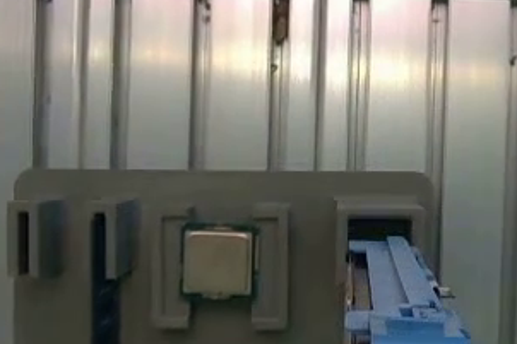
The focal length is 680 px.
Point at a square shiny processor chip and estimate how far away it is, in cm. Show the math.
Pixel: (219, 260)
Edges: (182, 262), (254, 262)
Apparent size = 254 - 182 = 72 px
Actual size ~ 3.4 cm
Distance = focal length * actual size / apparent size = 680 * 3.4 / 72 = 32.1 cm
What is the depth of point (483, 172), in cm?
34.4
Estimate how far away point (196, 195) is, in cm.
33.1
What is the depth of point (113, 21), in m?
0.342
